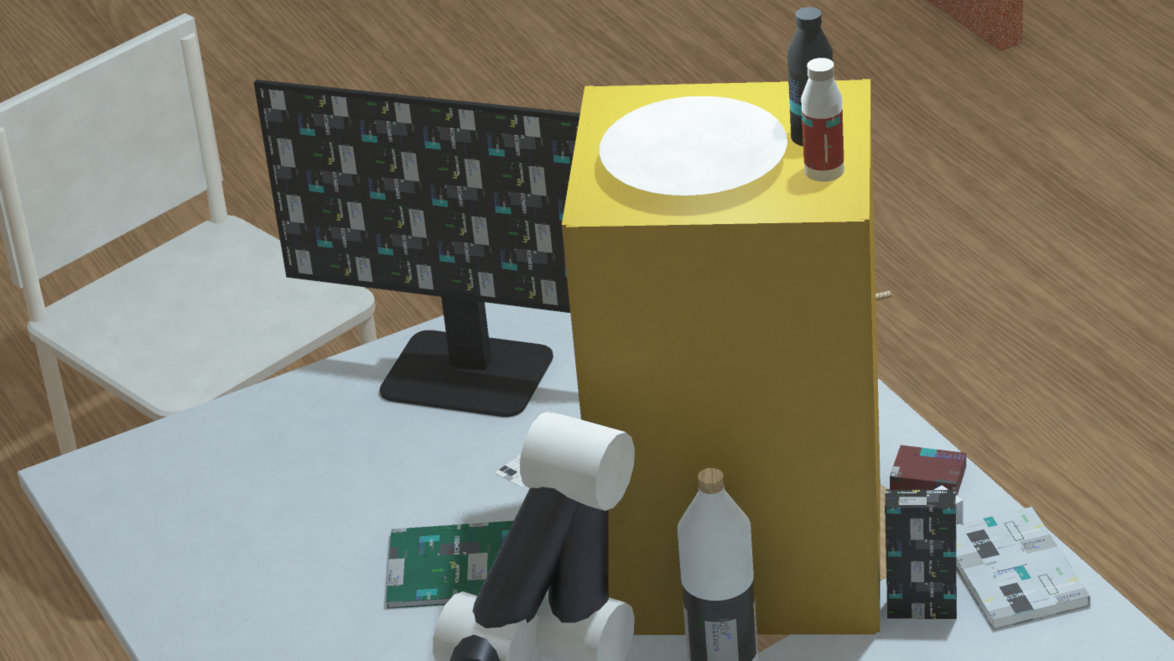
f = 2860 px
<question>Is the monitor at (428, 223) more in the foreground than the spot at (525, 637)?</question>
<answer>No</answer>
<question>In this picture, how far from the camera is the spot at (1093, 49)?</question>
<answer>6.06 m</answer>
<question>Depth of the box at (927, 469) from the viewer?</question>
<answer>3.82 m</answer>
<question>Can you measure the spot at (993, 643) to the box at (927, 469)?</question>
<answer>0.33 m</answer>
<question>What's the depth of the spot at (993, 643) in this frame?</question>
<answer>3.57 m</answer>
